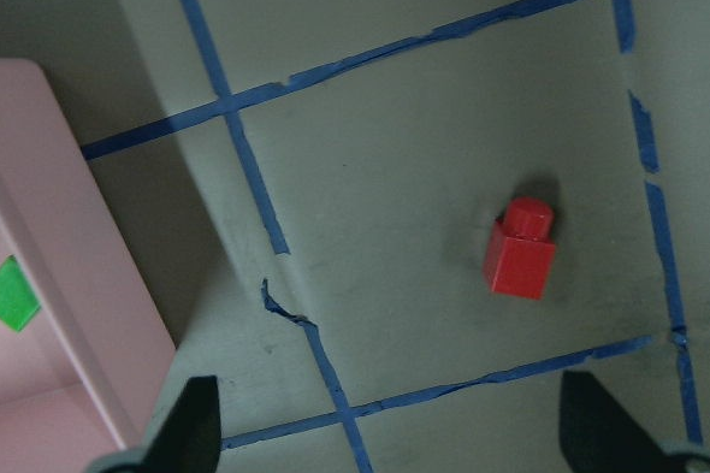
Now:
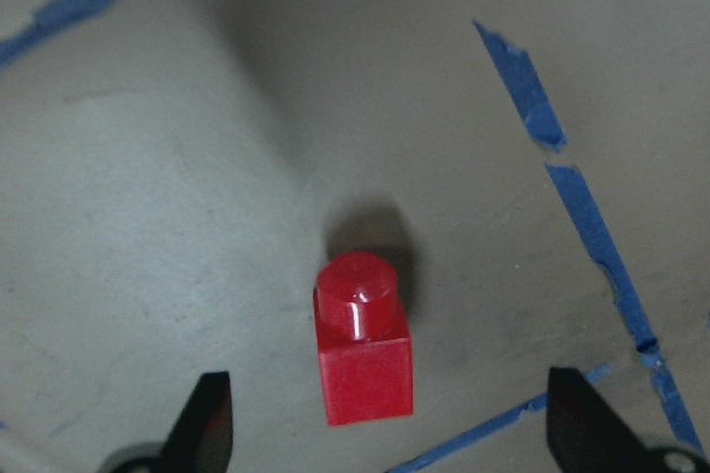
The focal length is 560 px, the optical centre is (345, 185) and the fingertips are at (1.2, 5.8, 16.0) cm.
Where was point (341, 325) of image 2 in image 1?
[517, 225]
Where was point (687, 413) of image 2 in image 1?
[696, 401]
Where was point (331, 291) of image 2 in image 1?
[517, 207]
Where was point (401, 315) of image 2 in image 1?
[548, 235]
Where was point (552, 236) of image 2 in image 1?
[637, 228]
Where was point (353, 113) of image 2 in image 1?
[552, 120]
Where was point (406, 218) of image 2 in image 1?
[560, 190]
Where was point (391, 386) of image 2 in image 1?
[535, 273]
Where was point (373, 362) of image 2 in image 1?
[531, 252]
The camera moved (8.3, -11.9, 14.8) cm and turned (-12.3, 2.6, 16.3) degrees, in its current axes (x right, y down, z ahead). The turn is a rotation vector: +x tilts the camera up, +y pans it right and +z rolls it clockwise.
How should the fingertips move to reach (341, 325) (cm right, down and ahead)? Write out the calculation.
Match in image 1: (517, 225)
Lens distortion: small
Corrected for the turn = (517, 225) rotated by (12.3, -2.6, -16.3) degrees = (480, 59)
Disparity in y = 59 - 325 = -266 px
Pixels from centre = 59 - 185 = -126 px
Depth = (focal length * move down - pixels from centre * move ahead) / disparity = (560 * (-11.9) - (-126) * 14.8) / (-266) = (-6664 - (-1864.8)) / (-266) = -4799.2 / (-266) = 18.0 cm
Right of the camera = (x - centre x) * depth / focal length = (341 - 345) * 18.0 / 560 = -0.1 cm
Down from the camera = (y - centre y) * depth / focal length = (325 - 185) * 18.0 / 560 = 4.5 cm
From the fingertips = (right, down, depth) - fingertips = (-0.1, 4.5, 18.0) - (1.2, 5.8, 16.0) = (-1.3, -1.3, 2.0) cm
Would the fingertips close on that exact spot? no
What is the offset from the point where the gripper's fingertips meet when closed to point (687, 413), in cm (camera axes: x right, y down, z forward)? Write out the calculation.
Match in image 1: (696, 401)
Lens distortion: small
Corrected for the turn = (696, 401) rotated by (12.3, -2.6, -16.3) degrees = (676, 175)
Disparity in y = 175 - 413 = -238 px
Pixels from centre = 175 - 185 = -10 px
Depth = (focal length * move down - pixels from centre * move ahead) / disparity = (560 * (-11.9) - (-10) * 14.8) / (-238) = (-6664 - (-148)) / (-238) = -6516 / (-238) = 27.4 cm
Right of the camera ~ 16.9 cm
Down from the camera ~ 11.2 cm
From the fingertips = (right, down, depth) - fingertips = (16.9, 11.2, 27.4) - (1.2, 5.8, 16.0) = (15.7, 5.4, 11.4) cm
Would the fingertips close on that exact spot? no
